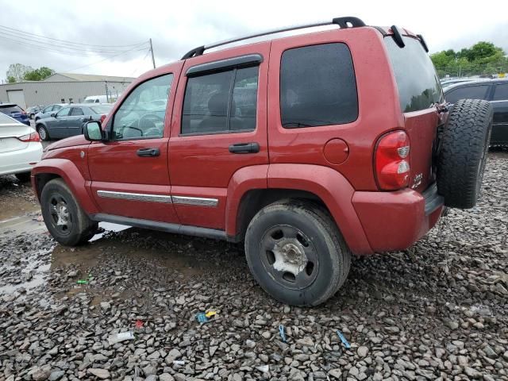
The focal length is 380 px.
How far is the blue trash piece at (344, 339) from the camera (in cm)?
243.6
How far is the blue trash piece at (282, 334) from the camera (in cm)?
255.5
